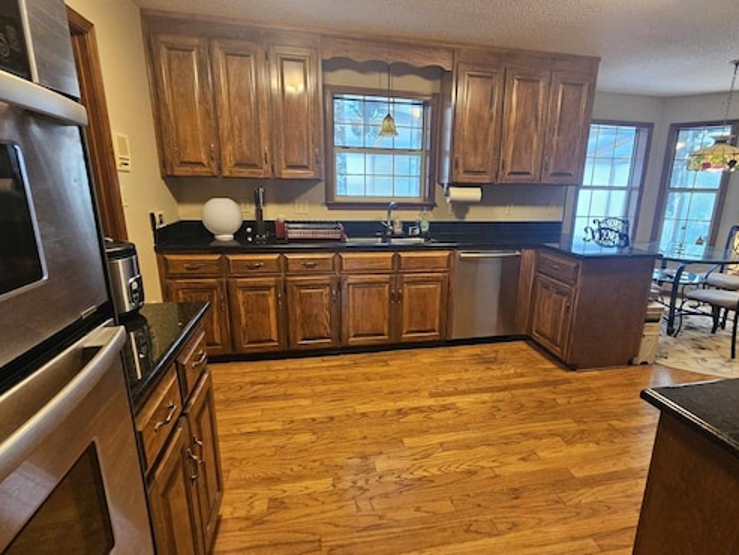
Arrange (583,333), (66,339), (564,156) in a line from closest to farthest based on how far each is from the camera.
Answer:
(66,339)
(583,333)
(564,156)

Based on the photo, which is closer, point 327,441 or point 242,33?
point 327,441

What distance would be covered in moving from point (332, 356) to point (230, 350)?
2.55 feet

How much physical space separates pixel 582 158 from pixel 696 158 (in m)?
1.21

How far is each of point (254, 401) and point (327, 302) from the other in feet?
3.05

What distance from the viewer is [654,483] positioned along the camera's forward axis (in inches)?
37.4

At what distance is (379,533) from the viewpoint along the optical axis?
1688mm

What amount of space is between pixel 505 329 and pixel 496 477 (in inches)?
70.8

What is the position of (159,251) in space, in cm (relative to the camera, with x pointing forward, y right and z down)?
(301, -142, -17)

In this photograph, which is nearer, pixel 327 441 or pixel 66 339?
pixel 66 339

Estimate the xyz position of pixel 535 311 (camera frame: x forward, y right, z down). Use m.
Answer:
(3.49, 1.46, 0.30)

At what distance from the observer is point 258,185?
361 centimetres

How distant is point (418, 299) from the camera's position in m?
3.41

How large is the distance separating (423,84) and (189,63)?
5.95 ft

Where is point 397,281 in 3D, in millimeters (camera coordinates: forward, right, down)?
(3354, 247, 34)

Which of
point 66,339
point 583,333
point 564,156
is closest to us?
point 66,339

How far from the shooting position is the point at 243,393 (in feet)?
9.30

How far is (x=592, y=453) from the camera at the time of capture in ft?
6.96

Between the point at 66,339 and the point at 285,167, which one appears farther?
the point at 285,167

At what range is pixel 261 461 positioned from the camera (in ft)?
7.07

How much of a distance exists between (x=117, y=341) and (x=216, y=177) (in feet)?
9.27

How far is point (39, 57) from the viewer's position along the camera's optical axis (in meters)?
0.69

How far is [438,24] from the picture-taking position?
296 cm
